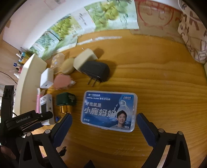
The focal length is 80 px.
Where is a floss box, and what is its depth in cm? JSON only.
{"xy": [108, 111], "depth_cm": 11.6}
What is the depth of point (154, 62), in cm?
14.2
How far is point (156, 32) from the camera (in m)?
0.152
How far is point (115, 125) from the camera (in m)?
0.108
